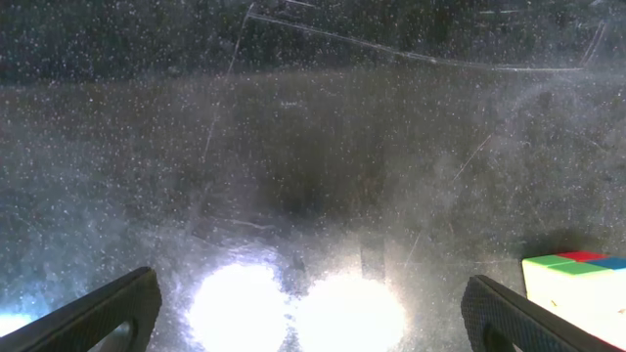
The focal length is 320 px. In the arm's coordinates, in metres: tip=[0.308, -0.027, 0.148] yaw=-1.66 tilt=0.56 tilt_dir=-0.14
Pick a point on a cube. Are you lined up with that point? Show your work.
Cube: at (576, 285)
Spot straight below the gripper: (306, 232)
Error right in the image ≈ 0.175 m
Error up in the image ≈ -0.027 m
Image right, in the arm's axes = (cos(yaw), sin(yaw)) = (cos(-1.66), sin(-1.66)) = (-0.089, -0.996)
Image up, in the arm's axes = (-sin(yaw), cos(yaw)) = (0.996, -0.089)
Move = error right × image right + error up × image up = 0.175 × (-0.089, -0.996) + (-0.027) × (0.996, -0.089) = (-0.042, -0.172) m
Target = tip + move = (0.308, -0.027) + (-0.042, -0.172) = (0.266, -0.199) m
Distance to move = √((-0.042)² + (-0.172)²) = 0.177 m
Lined up (within 0.02 m)? 0.177 ≥ 0.02, so no
